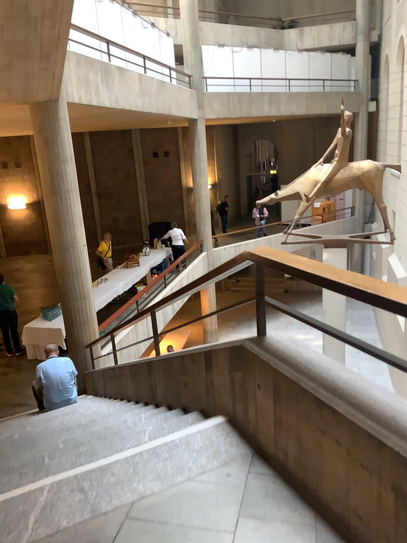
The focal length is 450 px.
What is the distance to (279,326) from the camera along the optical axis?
7.46 ft

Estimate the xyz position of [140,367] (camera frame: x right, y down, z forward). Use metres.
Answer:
(-0.55, 0.88, 3.92)

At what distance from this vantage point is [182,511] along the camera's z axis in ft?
6.05

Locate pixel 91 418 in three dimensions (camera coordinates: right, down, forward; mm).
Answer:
(-956, 1305, 3857)

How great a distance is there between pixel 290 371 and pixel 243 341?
1.45 feet

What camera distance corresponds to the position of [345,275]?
5.26ft

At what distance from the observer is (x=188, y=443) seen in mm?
2258

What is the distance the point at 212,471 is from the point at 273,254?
3.38 feet

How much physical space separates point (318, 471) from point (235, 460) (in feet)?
1.63

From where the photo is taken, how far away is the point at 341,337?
167cm

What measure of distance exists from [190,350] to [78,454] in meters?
0.88

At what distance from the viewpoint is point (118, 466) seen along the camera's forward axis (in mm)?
2127

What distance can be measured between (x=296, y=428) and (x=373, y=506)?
0.41 metres

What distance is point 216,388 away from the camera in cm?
255

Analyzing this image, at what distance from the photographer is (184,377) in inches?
120

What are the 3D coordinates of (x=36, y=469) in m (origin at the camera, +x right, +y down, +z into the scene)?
(-0.94, 1.14, 2.53)

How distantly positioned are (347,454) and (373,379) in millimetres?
366

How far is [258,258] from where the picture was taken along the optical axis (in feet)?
6.54
